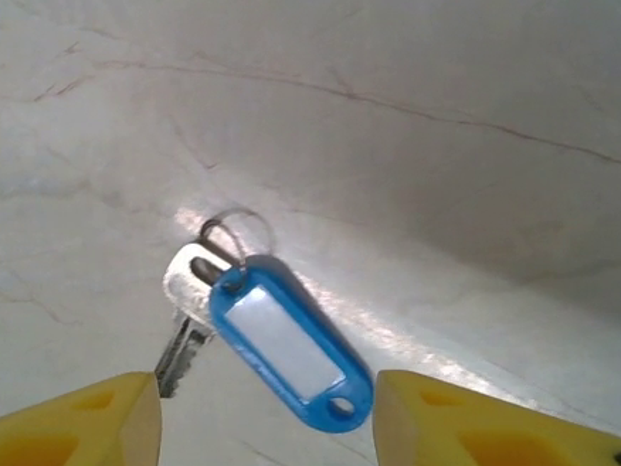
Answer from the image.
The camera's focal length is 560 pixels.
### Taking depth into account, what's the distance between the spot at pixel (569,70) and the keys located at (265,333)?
3.4 in

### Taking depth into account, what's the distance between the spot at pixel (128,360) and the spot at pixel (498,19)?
5.1 in

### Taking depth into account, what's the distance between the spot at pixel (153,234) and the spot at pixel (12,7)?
2.9 in

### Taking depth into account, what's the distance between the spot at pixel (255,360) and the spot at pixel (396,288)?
1.6 in

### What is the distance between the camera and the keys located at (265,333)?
5.5 in

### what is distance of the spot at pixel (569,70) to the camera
4.1 in

